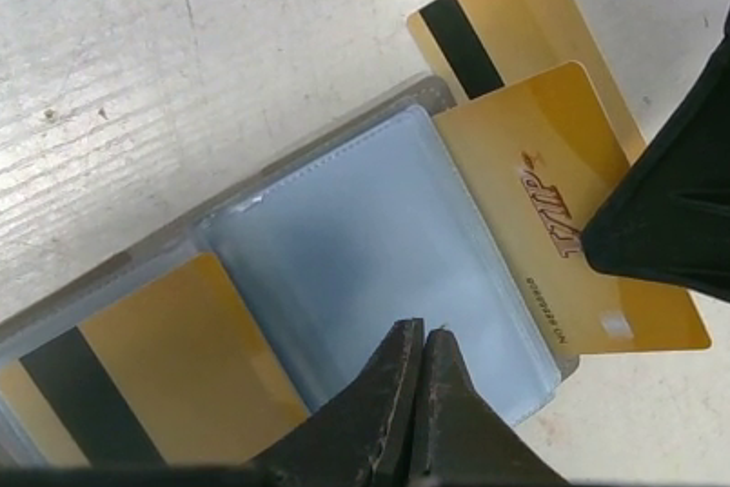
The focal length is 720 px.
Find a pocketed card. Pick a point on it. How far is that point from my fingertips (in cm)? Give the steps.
Where the fingertips would meet: at (424, 343), depth: about 14.9 cm
Pocketed card: at (167, 378), depth: about 16.3 cm
Forward = object depth - fingertip depth = 16.3 - 14.9 = 1.4 cm
Right of the fingertips: about -5.9 cm
Down from the fingertips: about 1.0 cm
Total distance = sqrt(forward^2 + right^2 + down^2) = sqrt(1.4^2 + (-5.9)^2 + 1.0^2) = 6.1 cm
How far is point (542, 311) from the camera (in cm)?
21.6
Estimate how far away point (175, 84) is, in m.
0.18
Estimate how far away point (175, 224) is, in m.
0.18
